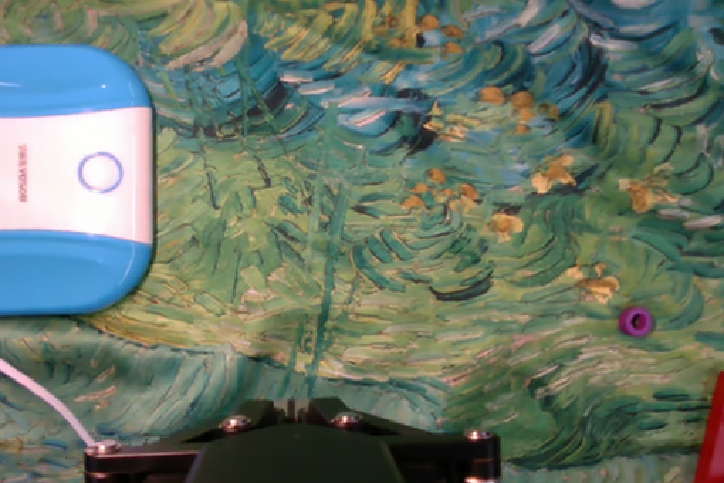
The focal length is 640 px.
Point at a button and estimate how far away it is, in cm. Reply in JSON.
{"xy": [100, 166], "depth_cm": 40.1}
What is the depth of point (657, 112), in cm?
44.8
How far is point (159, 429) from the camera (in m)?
0.42
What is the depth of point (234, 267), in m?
0.43
